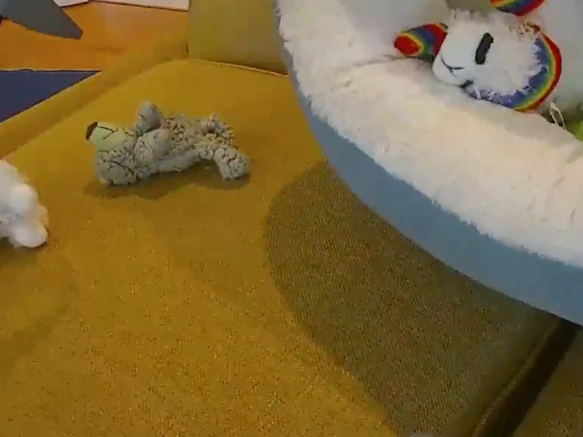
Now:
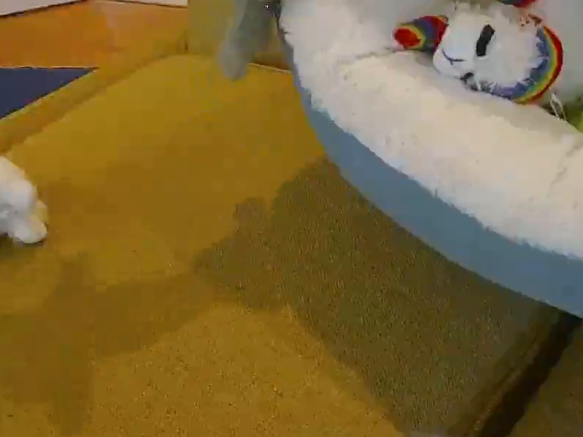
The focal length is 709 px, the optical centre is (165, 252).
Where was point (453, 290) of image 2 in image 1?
[452, 296]
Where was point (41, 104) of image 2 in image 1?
[42, 107]
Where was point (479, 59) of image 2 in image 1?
[478, 67]
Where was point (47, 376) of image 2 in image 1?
[48, 380]
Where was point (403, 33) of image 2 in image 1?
[402, 40]
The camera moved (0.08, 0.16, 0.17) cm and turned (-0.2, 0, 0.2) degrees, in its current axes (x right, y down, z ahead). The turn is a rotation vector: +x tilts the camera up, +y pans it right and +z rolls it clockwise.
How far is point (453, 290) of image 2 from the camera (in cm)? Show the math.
In image 1: (452, 296)
Lens distortion: small
Without the rotation = (452, 296) rotated by (0.2, 0, -0.2) degrees = (452, 293)
Shift in y = 293 − 290 = 3 px, too small to triangulate
Depth ≈ 47.1 cm
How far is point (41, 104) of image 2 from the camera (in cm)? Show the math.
In image 1: (42, 107)
Lens distortion: small
Without the rotation = (42, 107) rotated by (0.2, 0, -0.2) degrees = (41, 105)
Shift in y = 105 − 104 = 1 px, too small to triangulate
Depth ≈ 92.0 cm
